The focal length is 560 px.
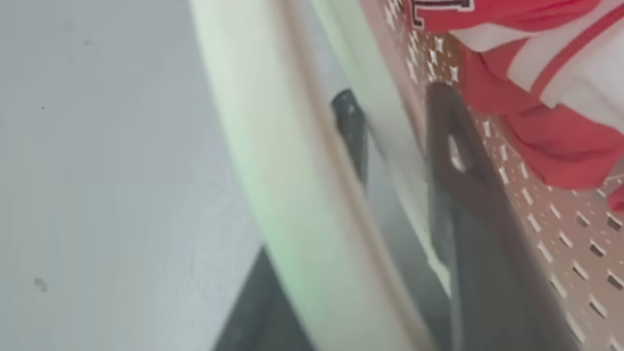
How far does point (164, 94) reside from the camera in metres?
0.47

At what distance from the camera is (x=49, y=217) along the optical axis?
525mm

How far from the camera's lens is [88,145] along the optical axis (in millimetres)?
502

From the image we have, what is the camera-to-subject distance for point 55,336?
538 mm

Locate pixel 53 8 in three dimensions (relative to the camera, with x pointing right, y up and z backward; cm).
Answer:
(-20.7, 13.5, -47.1)

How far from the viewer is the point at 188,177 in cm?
46.0

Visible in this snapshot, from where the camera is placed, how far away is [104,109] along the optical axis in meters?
0.49

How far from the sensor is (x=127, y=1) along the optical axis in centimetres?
46.1

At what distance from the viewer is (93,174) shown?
50.7 cm

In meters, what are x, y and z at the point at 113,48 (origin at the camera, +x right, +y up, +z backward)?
(-0.160, 0.104, -0.475)

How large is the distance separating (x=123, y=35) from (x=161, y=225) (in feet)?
0.51

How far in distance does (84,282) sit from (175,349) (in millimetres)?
94

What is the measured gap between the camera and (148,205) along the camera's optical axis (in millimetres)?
486

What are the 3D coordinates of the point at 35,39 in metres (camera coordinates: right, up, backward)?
(-0.222, 0.112, -0.481)
